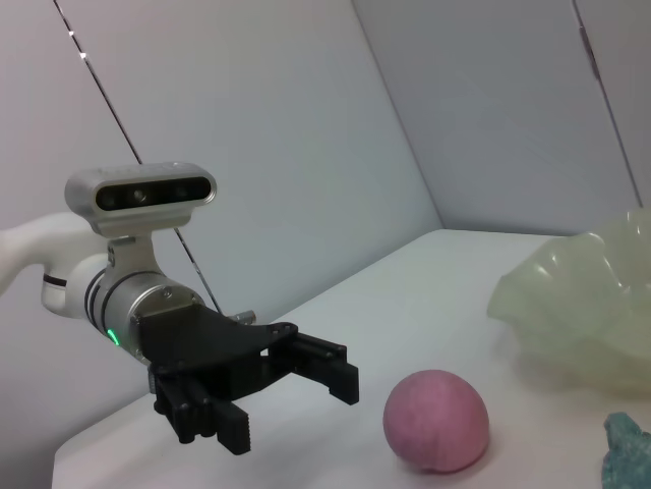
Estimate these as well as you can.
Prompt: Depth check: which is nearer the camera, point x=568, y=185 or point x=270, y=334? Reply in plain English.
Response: Closer: point x=270, y=334

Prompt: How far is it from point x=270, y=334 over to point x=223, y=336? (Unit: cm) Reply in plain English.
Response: 2.9 cm

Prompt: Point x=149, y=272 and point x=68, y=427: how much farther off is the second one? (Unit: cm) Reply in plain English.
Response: 34.1 cm.

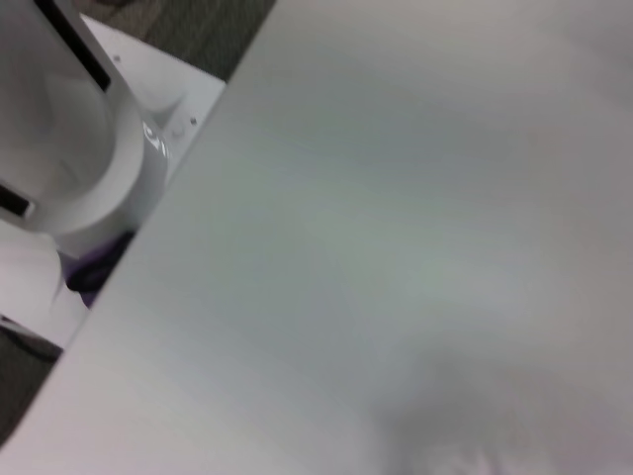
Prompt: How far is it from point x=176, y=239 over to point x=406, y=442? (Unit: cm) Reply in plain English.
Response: 11.7 cm

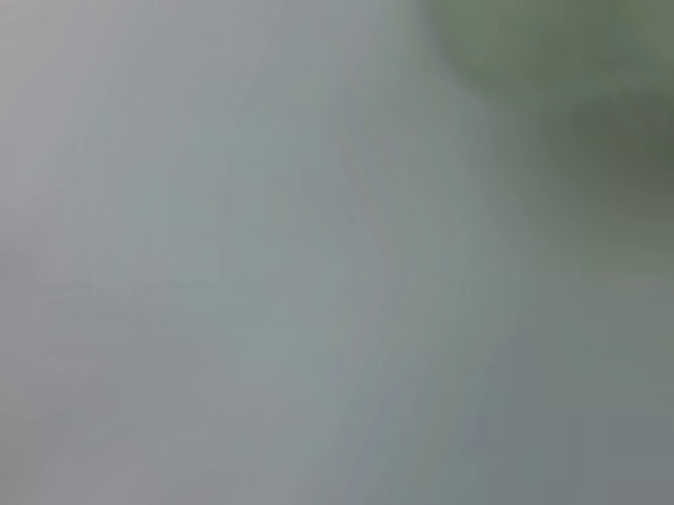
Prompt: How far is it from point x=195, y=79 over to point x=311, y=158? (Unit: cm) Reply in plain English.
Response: 4.4 cm

